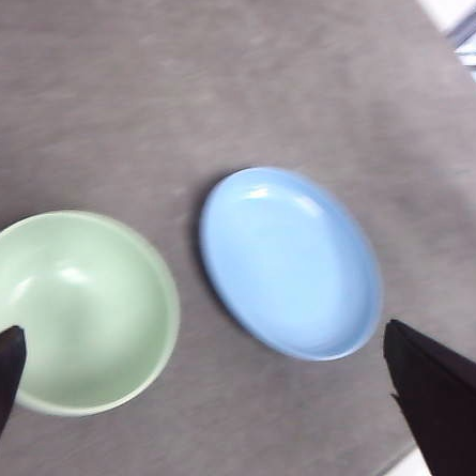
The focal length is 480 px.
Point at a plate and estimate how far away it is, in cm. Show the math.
Position in the image: (290, 261)
Edges: (227, 177), (353, 351)
Span in pixels = √((353 - 227)² + (351 - 177)²) = 215 px
Real span ≈ 20.0 cm
Depth = focal length × real span / span in pixels = 480 × 20.0 / 215 = 44.7 cm
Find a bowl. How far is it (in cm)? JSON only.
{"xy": [71, 309], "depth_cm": 36.4}
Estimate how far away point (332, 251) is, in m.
0.520
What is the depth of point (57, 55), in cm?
48.2
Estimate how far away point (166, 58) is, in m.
0.556
